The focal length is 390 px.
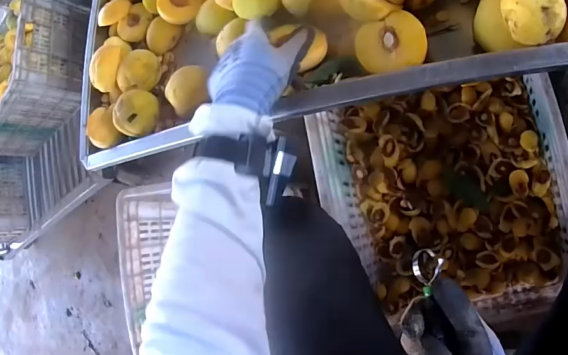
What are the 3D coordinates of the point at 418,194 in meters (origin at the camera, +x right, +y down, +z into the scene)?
(0.216, 0.027, 0.605)

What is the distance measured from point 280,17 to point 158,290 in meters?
0.350

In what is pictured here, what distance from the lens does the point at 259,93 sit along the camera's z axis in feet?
1.112

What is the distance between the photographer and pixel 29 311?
1658 millimetres

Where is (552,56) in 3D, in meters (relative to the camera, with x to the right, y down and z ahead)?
(0.230, -0.107, 0.269)

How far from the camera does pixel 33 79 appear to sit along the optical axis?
0.903 m

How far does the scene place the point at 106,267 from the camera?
1.284 meters

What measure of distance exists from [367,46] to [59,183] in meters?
1.167

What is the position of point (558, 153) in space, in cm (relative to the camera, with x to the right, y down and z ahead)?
(34.8, -3.3, 41.0)

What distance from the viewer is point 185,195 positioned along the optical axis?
12.42 inches

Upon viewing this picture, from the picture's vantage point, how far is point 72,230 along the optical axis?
136.0 cm

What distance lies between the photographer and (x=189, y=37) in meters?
0.552

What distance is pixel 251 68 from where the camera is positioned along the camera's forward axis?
344 mm

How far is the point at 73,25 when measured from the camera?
104.4 centimetres
